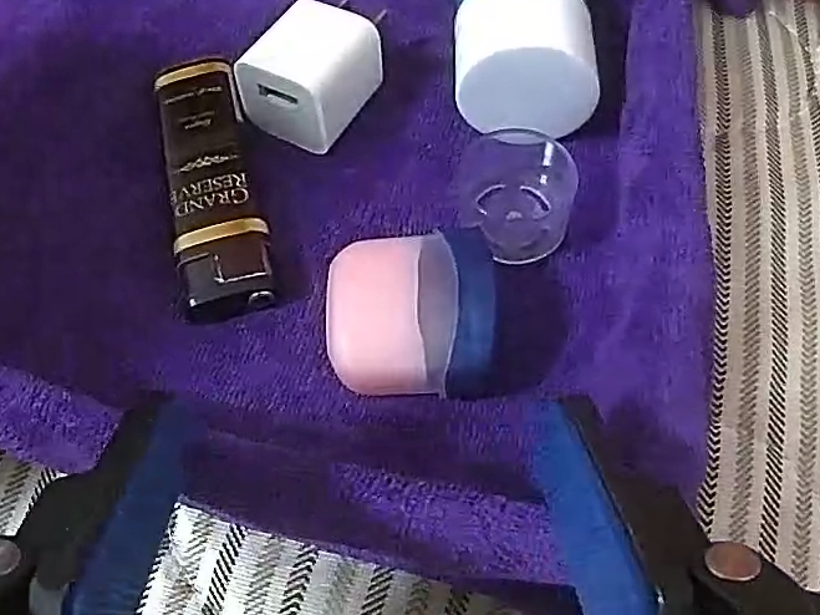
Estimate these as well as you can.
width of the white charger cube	0.031 m.
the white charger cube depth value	0.182 m.
